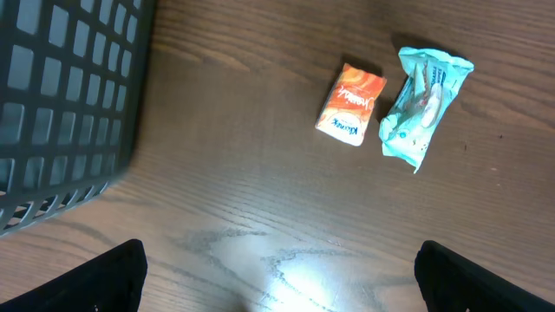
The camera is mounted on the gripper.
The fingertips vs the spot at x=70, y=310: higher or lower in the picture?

higher

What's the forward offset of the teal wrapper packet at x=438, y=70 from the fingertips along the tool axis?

0.210 meters

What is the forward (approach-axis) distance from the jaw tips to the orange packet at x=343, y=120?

0.203 meters

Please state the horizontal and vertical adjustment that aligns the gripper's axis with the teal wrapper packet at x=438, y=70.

0.154 meters right; 0.028 meters up

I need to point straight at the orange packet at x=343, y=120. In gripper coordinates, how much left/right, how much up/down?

0.065 meters right; 0.020 meters down

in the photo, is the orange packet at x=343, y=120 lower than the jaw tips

no

